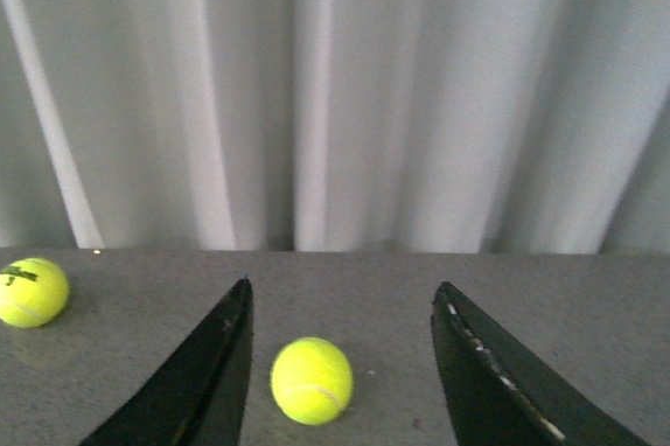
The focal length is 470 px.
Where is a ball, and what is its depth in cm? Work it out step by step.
Pixel: (311, 373)
Opposite edges: (312, 338), (312, 424)
Size in the image = 424 − 338 = 86 px
True size ≈ 6.6 cm
Depth = focal length × true size / size in the image = 470 × 6.6 / 86 = 36.1 cm
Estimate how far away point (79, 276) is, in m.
0.550
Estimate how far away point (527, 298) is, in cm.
52.5
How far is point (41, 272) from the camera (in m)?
0.464
